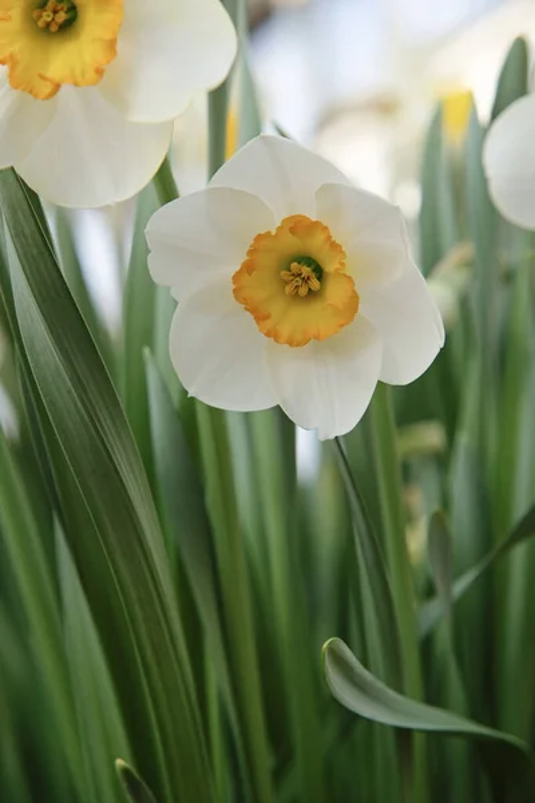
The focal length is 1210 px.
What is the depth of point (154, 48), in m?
0.299
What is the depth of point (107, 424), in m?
0.320
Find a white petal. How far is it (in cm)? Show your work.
Location: (92, 153)
Opposite edges: (15, 165), (169, 141)
Size in the image = √((169 - 15)² + (165 - 141)²) = 156 px
Actual size ≈ 3.9 cm
Distance = focal length · actual size / size in the image = 1210 · 3.9 / 156 = 30.2 cm
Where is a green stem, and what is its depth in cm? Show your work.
Location: (395, 533)
Opposite edges: (379, 386), (413, 696)
Size in the image = √((413 - 379)² + (696 - 386)²) = 312 px
Actual size ≈ 9.6 cm
Distance = focal length · actual size / size in the image = 1210 · 9.6 / 312 = 37.2 cm
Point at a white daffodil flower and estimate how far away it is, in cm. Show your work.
Location: (292, 289)
Opposite edges: (195, 193), (404, 383)
Size in the image = √((404 - 195)² + (383 - 193)²) = 282 px
Actual size ≈ 7.2 cm
Distance = focal length · actual size / size in the image = 1210 · 7.2 / 282 = 30.9 cm
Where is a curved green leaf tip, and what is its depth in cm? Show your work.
Location: (397, 705)
Opposite edges: (325, 668), (528, 762)
Size in the image = √((528 - 325)² + (762 - 668)²) = 224 px
Actual size ≈ 6.1 cm
Distance = focal length · actual size / size in the image = 1210 · 6.1 / 224 = 33.0 cm
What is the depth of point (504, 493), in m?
0.479
